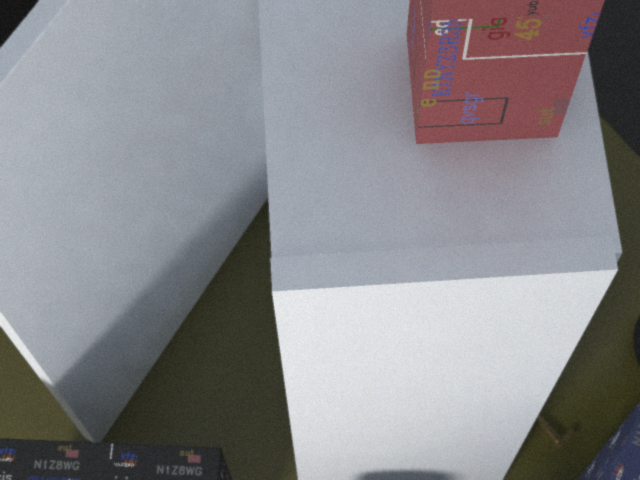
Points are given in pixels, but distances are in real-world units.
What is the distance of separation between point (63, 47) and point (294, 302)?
7.65 inches

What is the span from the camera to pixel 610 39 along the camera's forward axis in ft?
6.720

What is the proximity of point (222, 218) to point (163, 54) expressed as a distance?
29.4 centimetres

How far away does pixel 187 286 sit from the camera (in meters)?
1.067

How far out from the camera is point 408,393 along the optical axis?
750 millimetres

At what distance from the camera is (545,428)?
1061mm

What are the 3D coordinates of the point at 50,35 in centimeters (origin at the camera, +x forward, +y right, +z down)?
(64.6, -13.9, -10.6)

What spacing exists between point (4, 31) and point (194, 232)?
0.335m

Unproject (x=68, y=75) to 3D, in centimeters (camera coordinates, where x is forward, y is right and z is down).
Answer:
(68.5, -13.8, -9.0)

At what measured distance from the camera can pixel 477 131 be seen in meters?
0.599

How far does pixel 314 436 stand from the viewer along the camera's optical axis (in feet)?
2.723

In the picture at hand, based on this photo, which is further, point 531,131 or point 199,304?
point 199,304

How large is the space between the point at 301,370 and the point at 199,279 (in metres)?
0.407

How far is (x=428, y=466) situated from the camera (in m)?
0.933

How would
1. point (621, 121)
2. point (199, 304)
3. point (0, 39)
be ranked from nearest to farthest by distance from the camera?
point (199, 304) < point (0, 39) < point (621, 121)

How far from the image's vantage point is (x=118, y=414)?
3.513 feet

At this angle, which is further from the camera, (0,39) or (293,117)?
(0,39)

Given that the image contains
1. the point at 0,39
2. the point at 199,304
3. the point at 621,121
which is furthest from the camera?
the point at 621,121

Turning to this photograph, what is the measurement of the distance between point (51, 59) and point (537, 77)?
261 mm

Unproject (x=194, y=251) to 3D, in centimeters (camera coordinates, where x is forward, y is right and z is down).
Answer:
(103.7, -10.4, 1.0)

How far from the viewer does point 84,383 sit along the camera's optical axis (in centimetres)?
95.5

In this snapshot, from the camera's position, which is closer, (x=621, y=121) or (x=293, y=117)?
(x=293, y=117)

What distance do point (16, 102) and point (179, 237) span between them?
1.139 feet
